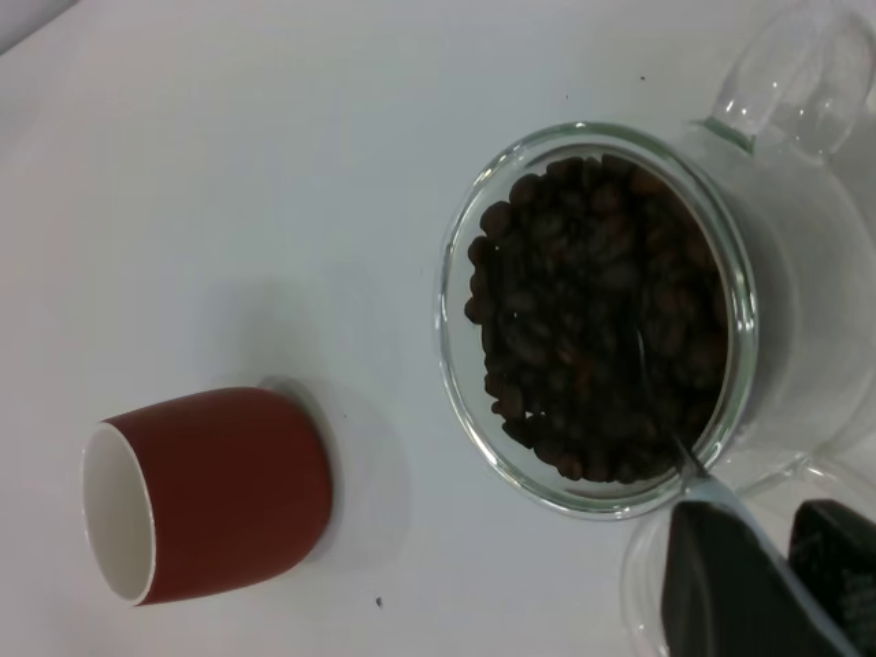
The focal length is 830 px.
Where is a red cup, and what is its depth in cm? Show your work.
Position in the image: (208, 485)
Edges: (85, 520), (327, 466)
Span in the image = √((327 - 85)² + (520 - 466)²) = 248 px
Physical span ≈ 11.2 cm
Distance = focal length · physical span / span in the image = 830 · 11.2 / 248 = 37.5 cm
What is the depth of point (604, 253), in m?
0.186
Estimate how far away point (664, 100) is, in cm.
25.0
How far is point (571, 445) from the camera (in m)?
0.200
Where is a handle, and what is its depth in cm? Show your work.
Position in the image: (801, 78)
Edges: (745, 51), (860, 109)
Span in the image = √((860 - 745)² + (109 - 51)²) = 129 px
Physical span ≈ 3.5 cm
Distance = focal length · physical span / span in the image = 830 · 3.5 / 129 = 22.5 cm
